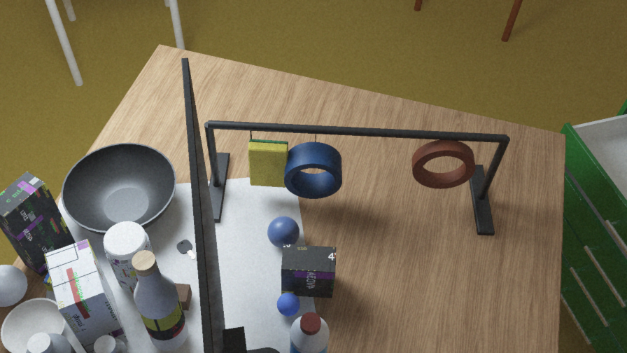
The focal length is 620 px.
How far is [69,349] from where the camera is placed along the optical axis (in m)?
0.873

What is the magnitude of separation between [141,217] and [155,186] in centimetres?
6.7

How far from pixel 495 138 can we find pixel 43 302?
786 mm

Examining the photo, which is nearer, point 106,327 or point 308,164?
point 106,327

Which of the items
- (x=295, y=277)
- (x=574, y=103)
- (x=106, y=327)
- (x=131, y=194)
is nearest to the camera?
(x=106, y=327)

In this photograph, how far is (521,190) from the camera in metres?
1.197

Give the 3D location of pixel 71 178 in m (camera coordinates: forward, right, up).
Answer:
(1.106, -0.433, -0.004)

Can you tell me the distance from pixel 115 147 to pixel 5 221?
275 mm

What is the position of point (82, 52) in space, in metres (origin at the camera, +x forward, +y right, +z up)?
(2.349, -0.876, 0.472)

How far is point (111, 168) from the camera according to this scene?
1160 mm

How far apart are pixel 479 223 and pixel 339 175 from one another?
0.286 meters

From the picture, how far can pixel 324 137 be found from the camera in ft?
4.136

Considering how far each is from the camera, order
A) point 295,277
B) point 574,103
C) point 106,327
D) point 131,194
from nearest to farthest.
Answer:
point 106,327 → point 295,277 → point 131,194 → point 574,103

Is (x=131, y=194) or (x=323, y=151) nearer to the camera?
(x=323, y=151)

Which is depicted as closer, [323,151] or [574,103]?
[323,151]

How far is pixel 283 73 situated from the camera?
1.373 meters

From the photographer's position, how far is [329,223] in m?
1.133

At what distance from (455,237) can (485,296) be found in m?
0.122

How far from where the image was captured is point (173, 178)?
1.118 metres

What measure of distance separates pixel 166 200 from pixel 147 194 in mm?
57

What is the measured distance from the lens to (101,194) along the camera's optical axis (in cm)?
114.5

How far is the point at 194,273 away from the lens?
106.0cm

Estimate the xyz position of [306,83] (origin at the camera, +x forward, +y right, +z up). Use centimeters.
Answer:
(135.5, -1.6, 20.3)
